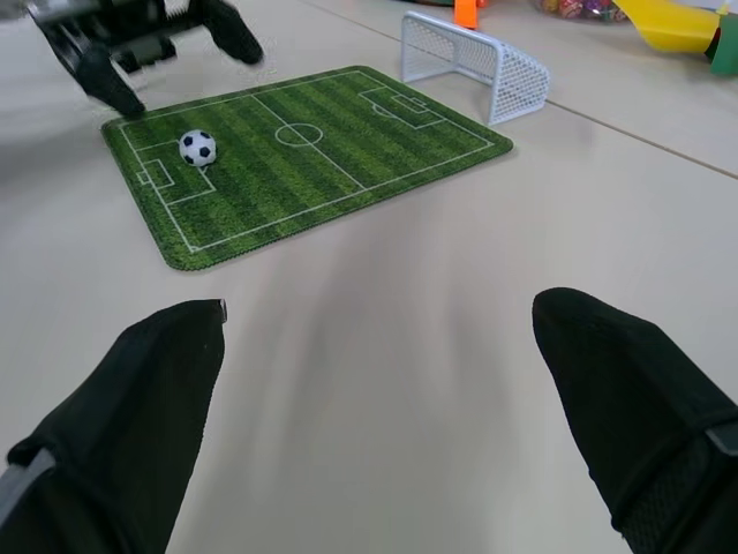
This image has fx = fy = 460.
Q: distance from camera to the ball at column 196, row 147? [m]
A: 0.284 metres
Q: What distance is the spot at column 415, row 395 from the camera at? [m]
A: 0.166 metres
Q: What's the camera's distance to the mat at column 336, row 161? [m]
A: 0.291 metres
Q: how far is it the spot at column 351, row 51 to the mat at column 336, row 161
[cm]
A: 22.2 centimetres
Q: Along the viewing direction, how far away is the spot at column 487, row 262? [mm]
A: 221 millimetres
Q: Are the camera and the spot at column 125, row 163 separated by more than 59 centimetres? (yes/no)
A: No
